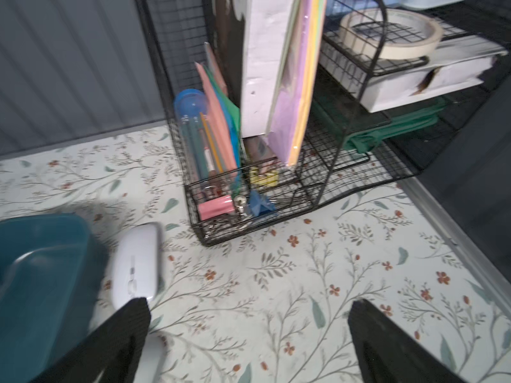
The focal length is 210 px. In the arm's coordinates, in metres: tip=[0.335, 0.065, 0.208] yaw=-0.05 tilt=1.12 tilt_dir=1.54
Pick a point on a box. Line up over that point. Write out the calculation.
Box: pixel (20, 282)
Spot straight below the gripper: (261, 346)
Error right in the picture ≈ -0.337 m
Error up in the picture ≈ 0.066 m
Picture right, in the arm's axes = (cos(yaw), sin(yaw)) = (cos(-0.05), sin(-0.05)) = (0.999, -0.050)
Picture up, in the arm's axes = (-sin(yaw), cos(yaw)) = (0.050, 0.999)
Move = error right × picture right + error up × picture up = -0.337 × (0.999, -0.050) + 0.066 × (0.050, 0.999) = (-0.333, 0.083) m
Goal = tip + move = (0.335, 0.065) + (-0.333, 0.083) = (0.002, 0.148) m
Length of the move = √((-0.333)² + 0.083²) = 0.343 m
Lined up before moving (within 0.02 m)? 0.343 ≥ 0.02, so no
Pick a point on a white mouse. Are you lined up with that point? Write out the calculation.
White mouse: pixel (136, 265)
Spot straight below the gripper: (261, 346)
Error right in the picture ≈ -0.167 m
Error up in the picture ≈ 0.082 m
Picture right, in the arm's axes = (cos(yaw), sin(yaw)) = (cos(-0.05), sin(-0.05)) = (0.999, -0.050)
Picture up, in the arm's axes = (-sin(yaw), cos(yaw)) = (0.050, 0.999)
Move = error right × picture right + error up × picture up = -0.167 × (0.999, -0.050) + 0.082 × (0.050, 0.999) = (-0.163, 0.090) m
Goal = tip + move = (0.335, 0.065) + (-0.163, 0.090) = (0.172, 0.155) m
Length of the move = √((-0.163)² + 0.090²) = 0.186 m
Lined up (within 0.02 m)? 0.186 ≥ 0.02, so no
